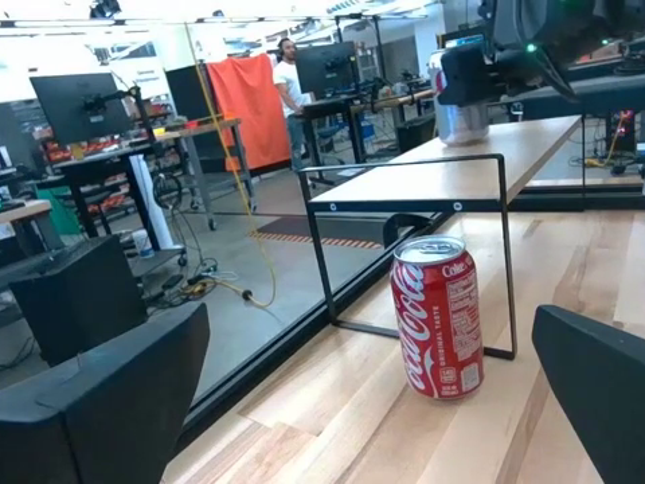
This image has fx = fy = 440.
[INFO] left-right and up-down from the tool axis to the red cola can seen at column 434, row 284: 2.4 inches right, then 3.0 inches down
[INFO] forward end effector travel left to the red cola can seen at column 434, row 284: 7.3 inches
